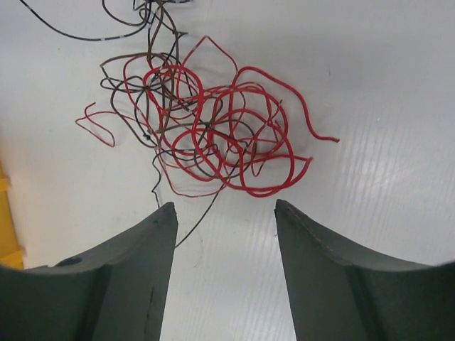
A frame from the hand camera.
Input: How far is the yellow bin @ <10, 249> in front of your fingers, counting only the direction they point?
Options: 5.7 cm | 11.2 cm
Output: 5.7 cm
Input: lateral offset of the yellow bin @ <10, 249> from the end effector's fingertips.
Options: right 25.7 cm | left 25.7 cm
Output: left 25.7 cm
